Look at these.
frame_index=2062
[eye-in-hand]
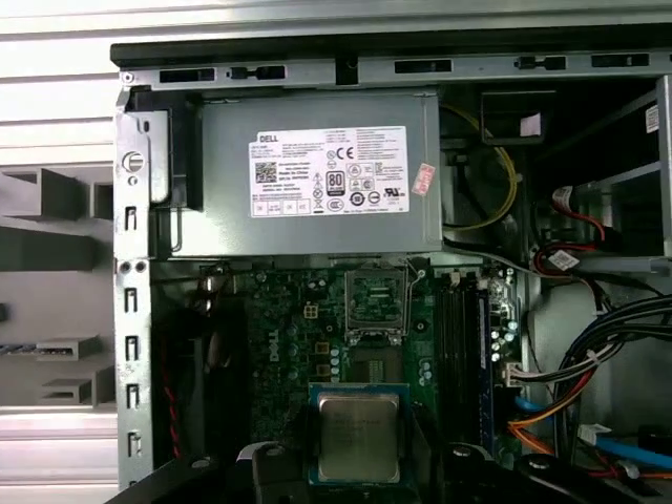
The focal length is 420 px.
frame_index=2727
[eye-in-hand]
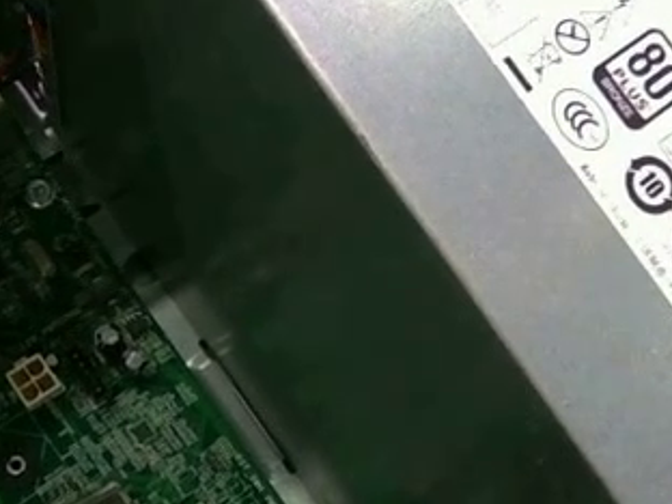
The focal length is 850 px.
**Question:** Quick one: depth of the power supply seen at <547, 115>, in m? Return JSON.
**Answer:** {"value_m": 0.100}

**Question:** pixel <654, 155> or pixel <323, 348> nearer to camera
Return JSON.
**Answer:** {"value": "pixel <654, 155>"}

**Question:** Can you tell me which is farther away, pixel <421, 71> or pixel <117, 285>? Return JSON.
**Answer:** {"value": "pixel <117, 285>"}

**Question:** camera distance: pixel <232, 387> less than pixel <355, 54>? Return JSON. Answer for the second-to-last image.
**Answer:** {"value": false}

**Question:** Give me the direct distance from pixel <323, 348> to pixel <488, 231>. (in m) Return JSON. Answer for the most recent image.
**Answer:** {"value_m": 0.057}

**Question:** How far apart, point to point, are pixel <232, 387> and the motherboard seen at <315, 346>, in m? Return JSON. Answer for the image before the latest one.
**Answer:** {"value_m": 0.092}

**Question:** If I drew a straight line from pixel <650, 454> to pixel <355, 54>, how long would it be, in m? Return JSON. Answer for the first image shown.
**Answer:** {"value_m": 0.331}

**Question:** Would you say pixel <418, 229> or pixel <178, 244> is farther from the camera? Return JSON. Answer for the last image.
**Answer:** {"value": "pixel <178, 244>"}

